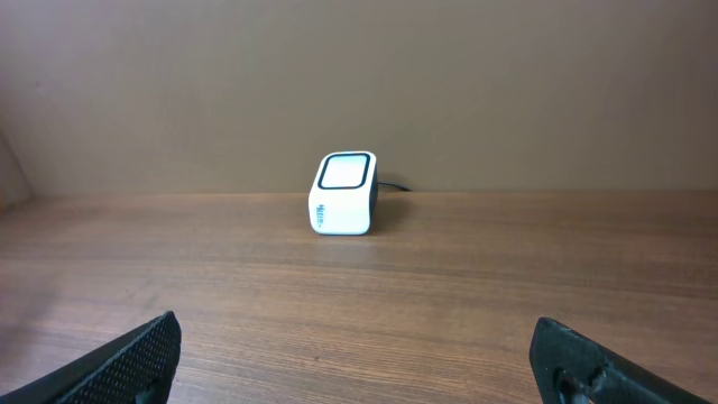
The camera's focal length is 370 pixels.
1. Give the along-axis distance from the fingertip plane to the white cube scanner at column 344, row 189. [centimeters] A rough figure will do. Don't use digits.
Forty centimetres
2. I need to line up with the white cube scanner at column 344, row 189. How far sideways? [centimeters] A rough figure will do. Don't use digits.
Left two centimetres
